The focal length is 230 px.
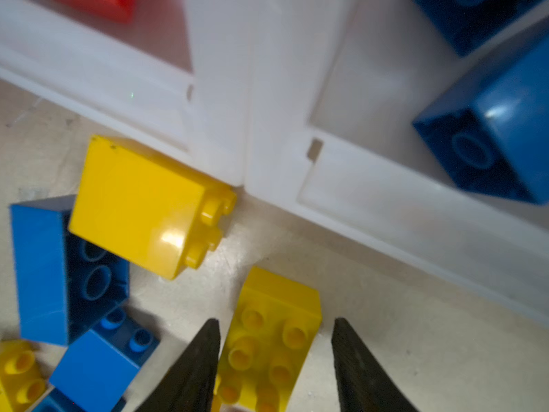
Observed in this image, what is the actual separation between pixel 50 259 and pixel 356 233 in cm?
10.2

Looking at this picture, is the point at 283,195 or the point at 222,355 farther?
the point at 222,355

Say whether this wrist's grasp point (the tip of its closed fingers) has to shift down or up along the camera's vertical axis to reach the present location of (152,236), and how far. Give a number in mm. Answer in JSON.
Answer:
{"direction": "up", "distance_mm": 40}

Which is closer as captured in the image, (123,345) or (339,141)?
(339,141)

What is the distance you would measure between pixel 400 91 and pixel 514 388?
5.23 inches

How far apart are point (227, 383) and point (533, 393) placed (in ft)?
0.444

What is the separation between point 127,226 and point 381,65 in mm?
103

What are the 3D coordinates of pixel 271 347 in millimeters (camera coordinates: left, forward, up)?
(1, 87, -49)

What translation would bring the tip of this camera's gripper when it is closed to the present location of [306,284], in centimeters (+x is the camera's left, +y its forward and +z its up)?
(-1.5, 1.1, 1.6)

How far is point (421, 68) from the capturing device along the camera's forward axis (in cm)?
8.3

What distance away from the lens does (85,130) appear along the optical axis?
0.105 meters

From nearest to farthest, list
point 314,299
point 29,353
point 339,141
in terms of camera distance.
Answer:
point 339,141
point 314,299
point 29,353

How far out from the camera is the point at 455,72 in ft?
0.268

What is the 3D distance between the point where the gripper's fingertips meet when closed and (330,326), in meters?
0.029

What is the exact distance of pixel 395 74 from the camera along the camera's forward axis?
84 mm

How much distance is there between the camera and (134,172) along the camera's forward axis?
0.072 meters

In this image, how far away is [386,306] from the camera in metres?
0.104

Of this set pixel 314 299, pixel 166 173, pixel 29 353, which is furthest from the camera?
pixel 29 353

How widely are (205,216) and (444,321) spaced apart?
11.0 cm

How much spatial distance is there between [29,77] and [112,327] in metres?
0.097

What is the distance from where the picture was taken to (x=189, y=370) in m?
0.068

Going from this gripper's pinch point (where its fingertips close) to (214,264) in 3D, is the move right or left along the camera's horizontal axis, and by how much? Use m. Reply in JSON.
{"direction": "left", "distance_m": 0.028}

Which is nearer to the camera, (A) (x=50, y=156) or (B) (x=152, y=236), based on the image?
(B) (x=152, y=236)

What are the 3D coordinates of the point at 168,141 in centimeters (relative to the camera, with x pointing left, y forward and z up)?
(2.9, 6.5, 1.7)

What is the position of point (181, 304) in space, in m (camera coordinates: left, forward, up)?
(0.045, 0.115, -0.045)

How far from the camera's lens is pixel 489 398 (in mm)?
106

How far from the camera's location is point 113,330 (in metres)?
0.108
